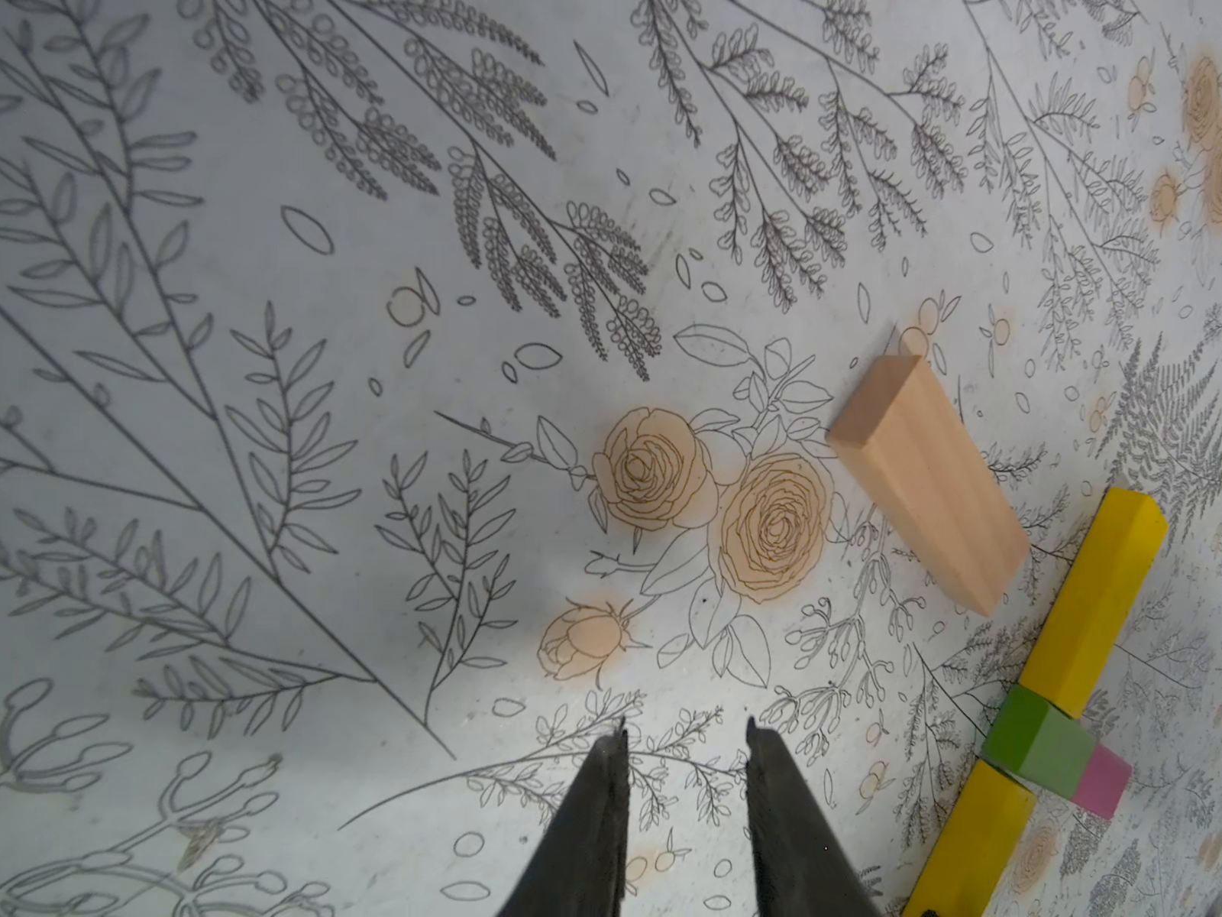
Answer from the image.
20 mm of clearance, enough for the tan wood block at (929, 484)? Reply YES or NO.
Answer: NO
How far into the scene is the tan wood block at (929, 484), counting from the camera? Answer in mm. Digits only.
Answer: 145
